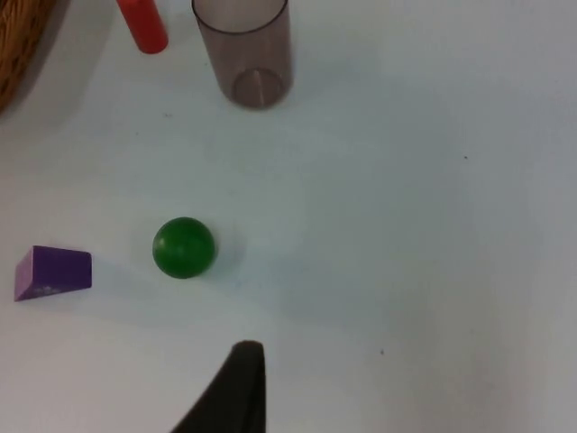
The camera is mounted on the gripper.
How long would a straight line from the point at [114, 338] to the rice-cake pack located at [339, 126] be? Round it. No rice-cake pack in view, so I can't say.
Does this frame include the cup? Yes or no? yes
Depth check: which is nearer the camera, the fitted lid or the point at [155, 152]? This photo doesn't show any fitted lid.
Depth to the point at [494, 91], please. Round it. 46 cm
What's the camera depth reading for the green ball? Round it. 38 cm
